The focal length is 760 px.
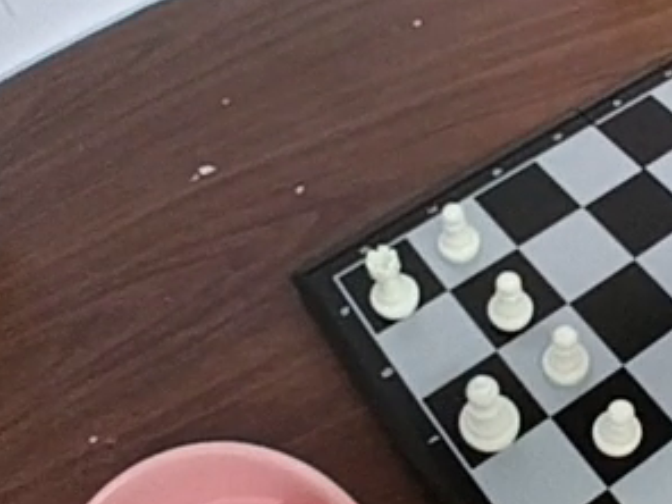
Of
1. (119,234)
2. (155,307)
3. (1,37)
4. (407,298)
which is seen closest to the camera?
(407,298)

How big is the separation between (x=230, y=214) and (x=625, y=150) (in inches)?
7.12

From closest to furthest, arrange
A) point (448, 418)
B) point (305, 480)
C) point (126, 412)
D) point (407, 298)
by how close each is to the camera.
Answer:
point (305, 480)
point (448, 418)
point (407, 298)
point (126, 412)

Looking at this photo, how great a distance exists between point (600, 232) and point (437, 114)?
11.2cm

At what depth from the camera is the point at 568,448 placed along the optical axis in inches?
9.27

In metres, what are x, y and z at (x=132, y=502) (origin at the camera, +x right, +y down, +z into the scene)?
(-0.073, 0.086, 0.252)

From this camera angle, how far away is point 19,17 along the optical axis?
48.8cm

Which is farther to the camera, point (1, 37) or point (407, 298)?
point (1, 37)

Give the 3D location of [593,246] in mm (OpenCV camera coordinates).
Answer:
(97, -2, 276)

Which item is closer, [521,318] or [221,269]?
[521,318]

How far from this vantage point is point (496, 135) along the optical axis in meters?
0.343

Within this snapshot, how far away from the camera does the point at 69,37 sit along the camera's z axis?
0.507 metres

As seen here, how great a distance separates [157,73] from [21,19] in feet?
0.453

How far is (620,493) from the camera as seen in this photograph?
0.727 ft

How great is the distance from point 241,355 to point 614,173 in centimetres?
16.9

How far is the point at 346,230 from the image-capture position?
13.11 inches

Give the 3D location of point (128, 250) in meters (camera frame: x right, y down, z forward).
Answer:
(-0.101, -0.001, 0.362)

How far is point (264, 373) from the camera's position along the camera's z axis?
0.994 ft

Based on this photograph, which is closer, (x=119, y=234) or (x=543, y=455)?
(x=543, y=455)

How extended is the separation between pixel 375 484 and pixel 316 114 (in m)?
0.193

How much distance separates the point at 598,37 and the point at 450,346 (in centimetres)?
19.7

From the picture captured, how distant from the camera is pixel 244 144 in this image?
38.3cm

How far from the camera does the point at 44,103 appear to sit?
0.457 m
